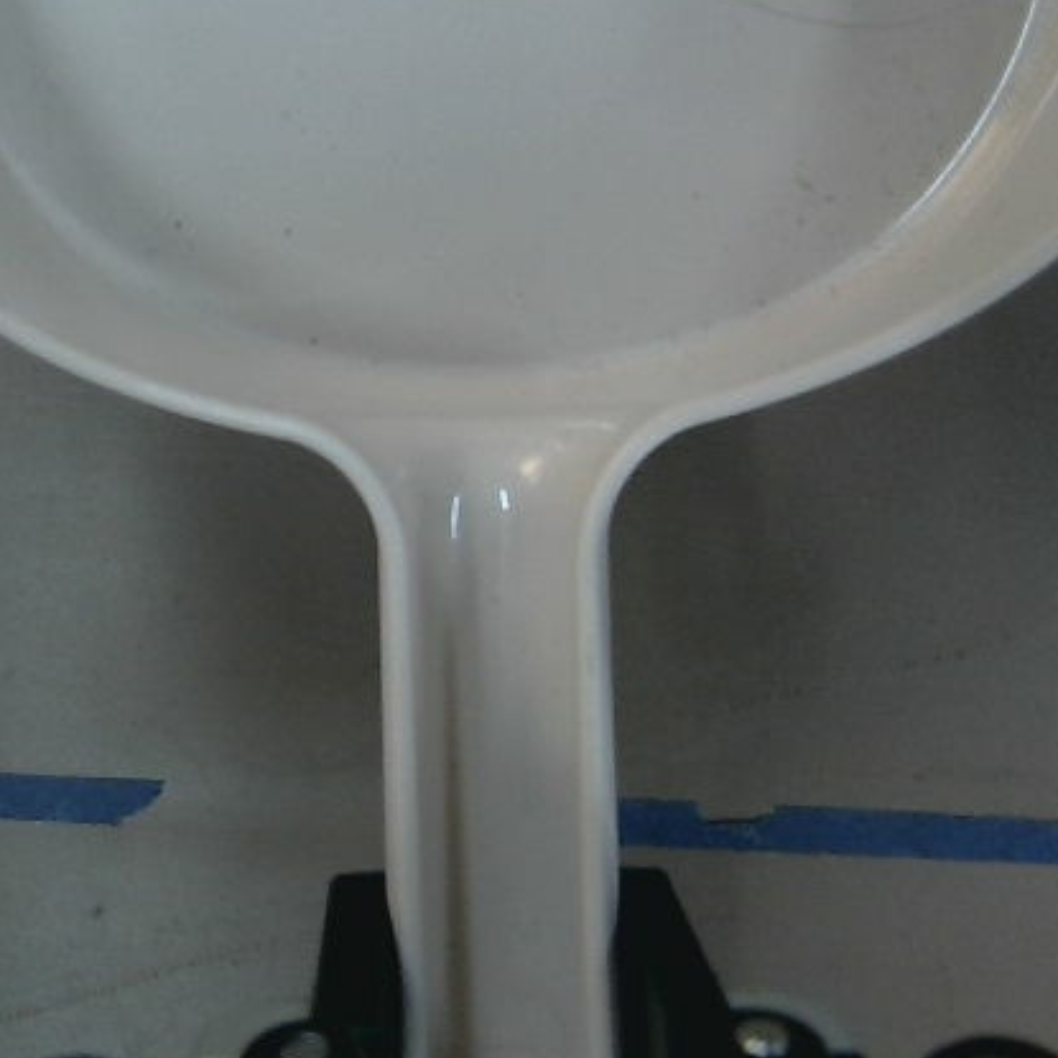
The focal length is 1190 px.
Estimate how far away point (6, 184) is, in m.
0.201
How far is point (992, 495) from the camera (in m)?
0.235
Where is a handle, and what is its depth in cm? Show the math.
Position in the image: (490, 516)
Opposite edges: (387, 775), (611, 774)
Size in pixels = √((611 − 387)² + (775 − 774)²) = 224 px
Real size ≈ 2.9 cm
Depth = focal length × real size ÷ size in pixels = 1190 × 2.9 ÷ 224 = 15.4 cm
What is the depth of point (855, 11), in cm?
20.7
